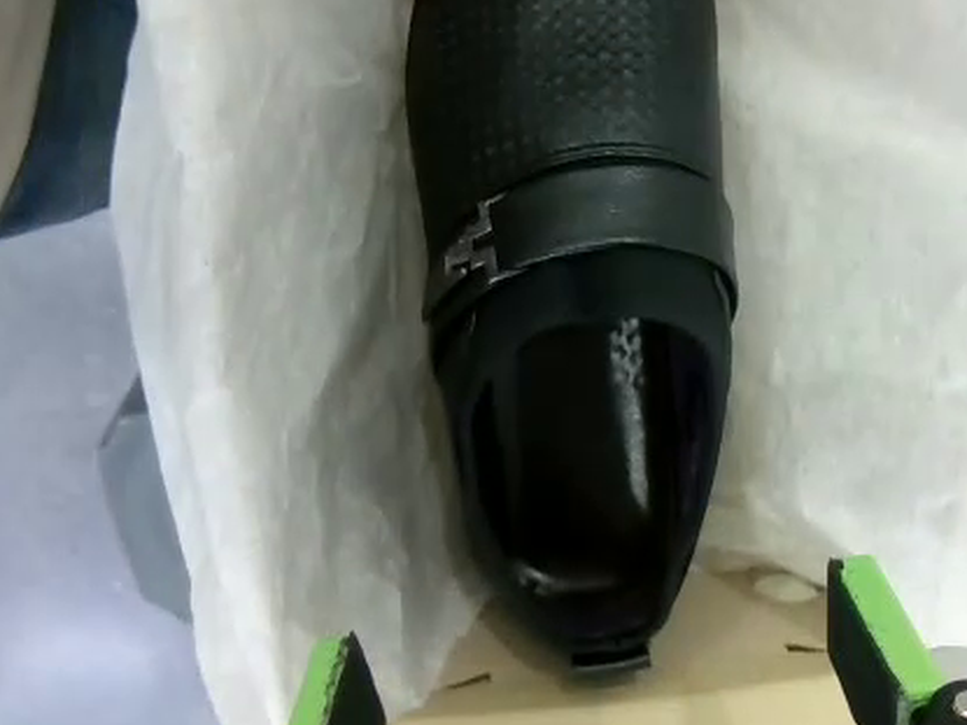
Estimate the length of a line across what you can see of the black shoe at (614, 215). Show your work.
Real size ~ 7.5 cm
Edges: (427, 230), (726, 207)
Size in the image = sqrt((726 - 427)**2 + (230 - 207)**2) = 300 px
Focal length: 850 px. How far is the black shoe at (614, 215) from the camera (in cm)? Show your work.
Distance = focal length * real size / size in the image = 850 * 7.5 / 300 = 21.2 cm
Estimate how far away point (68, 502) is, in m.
1.255
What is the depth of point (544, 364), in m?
0.202
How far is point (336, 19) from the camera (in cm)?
19.0
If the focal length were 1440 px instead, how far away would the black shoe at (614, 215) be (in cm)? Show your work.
Distance = focal length * real size / size in the image = 1440 * 7.5 / 300 = 36.0 cm
